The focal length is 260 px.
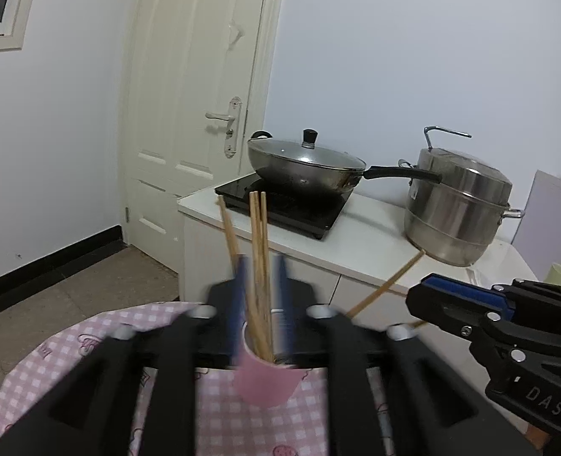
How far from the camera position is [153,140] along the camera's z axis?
3.927 ft

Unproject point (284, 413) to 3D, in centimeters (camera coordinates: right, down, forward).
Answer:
(1.0, 23.1, 26.3)

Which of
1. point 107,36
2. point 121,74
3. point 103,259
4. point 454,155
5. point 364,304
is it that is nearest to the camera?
point 364,304

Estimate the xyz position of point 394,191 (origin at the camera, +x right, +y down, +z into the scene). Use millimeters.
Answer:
(402, -118, 854)

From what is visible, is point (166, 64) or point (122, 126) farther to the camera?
point (122, 126)

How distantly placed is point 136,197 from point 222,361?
1600 mm

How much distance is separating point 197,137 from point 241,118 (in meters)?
0.260

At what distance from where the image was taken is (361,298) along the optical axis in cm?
47.8

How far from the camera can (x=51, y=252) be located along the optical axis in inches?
43.95

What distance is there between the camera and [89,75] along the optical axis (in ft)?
3.123

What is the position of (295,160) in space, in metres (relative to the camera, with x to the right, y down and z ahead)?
(0.032, -0.141, 0.540)

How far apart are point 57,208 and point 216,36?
1.259 meters

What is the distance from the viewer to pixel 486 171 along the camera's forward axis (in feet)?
1.429

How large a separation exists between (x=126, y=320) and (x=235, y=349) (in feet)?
1.184

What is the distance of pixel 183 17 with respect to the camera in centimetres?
87.3

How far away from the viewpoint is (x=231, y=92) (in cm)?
93.5

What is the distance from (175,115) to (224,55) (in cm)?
38.5

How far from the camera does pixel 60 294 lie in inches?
40.13

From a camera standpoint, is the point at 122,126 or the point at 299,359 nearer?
the point at 299,359

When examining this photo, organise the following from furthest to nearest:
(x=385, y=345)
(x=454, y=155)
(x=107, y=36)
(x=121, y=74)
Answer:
(x=121, y=74)
(x=107, y=36)
(x=454, y=155)
(x=385, y=345)

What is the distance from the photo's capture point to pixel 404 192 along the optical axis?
0.841 metres

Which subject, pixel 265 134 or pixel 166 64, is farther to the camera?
pixel 166 64

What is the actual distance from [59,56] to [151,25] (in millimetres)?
537
